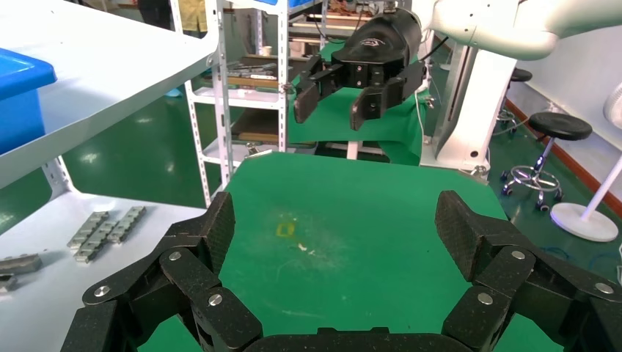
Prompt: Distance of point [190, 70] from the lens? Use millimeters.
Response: 502 millimeters

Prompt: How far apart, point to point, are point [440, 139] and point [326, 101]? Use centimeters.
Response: 97 centimeters

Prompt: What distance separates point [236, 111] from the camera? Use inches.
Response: 110 inches

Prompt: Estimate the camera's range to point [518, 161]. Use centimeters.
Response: 260 centimeters

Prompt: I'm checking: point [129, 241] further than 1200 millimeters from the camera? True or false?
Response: false

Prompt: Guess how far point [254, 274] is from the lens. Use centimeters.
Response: 50 centimeters

